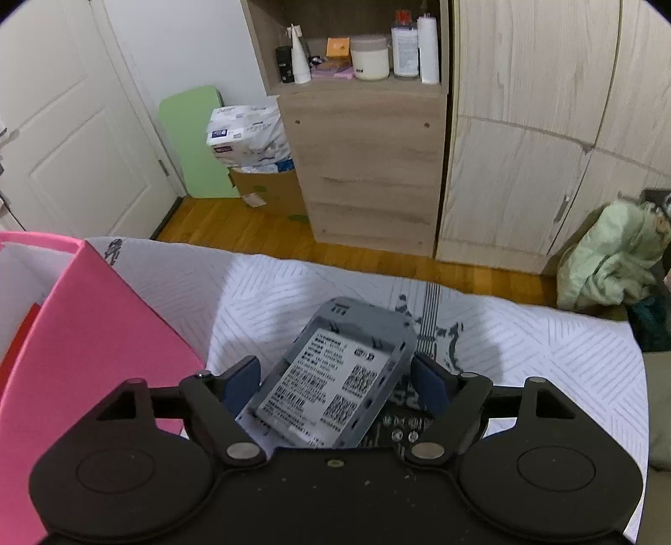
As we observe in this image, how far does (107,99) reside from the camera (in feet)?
3.119

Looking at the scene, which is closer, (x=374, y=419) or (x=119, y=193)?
(x=374, y=419)

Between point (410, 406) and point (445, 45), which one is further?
point (445, 45)

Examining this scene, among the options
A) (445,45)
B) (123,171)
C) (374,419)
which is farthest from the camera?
(123,171)

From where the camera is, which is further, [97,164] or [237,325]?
[97,164]

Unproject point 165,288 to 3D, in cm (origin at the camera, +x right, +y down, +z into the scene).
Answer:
(-13.6, -0.2, 22.6)

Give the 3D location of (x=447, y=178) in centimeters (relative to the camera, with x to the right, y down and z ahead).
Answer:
(32.5, -32.5, 82.3)

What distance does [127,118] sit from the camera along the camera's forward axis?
3.618ft

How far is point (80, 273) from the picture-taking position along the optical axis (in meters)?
0.088

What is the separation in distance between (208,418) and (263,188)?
50.77 inches

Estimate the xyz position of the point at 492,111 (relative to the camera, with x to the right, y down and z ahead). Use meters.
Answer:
(0.384, -0.435, 0.598)

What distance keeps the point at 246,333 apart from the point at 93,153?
1.430m

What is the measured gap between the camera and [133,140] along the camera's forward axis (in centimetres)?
118.2

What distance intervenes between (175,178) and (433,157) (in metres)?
1.393

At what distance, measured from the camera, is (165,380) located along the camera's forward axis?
0.459 feet

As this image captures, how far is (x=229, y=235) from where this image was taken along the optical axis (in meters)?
1.349

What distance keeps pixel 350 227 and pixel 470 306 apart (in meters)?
0.981

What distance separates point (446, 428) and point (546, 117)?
82.2cm

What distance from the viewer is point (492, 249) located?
3.205 ft

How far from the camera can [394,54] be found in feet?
2.093

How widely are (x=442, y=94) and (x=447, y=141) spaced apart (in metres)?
0.142

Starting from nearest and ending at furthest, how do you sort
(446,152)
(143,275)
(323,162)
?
(143,275), (446,152), (323,162)

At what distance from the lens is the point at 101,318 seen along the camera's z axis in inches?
3.92
